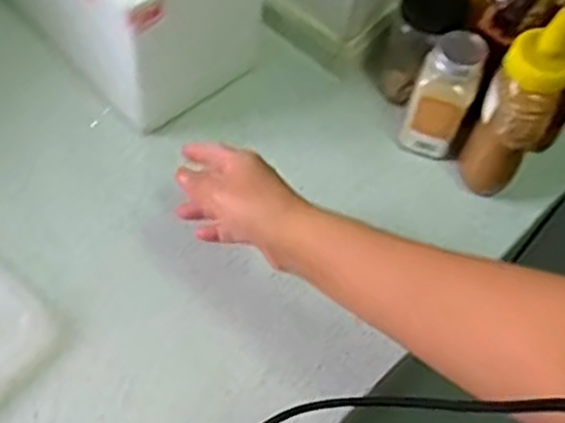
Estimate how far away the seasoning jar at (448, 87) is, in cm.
67.3
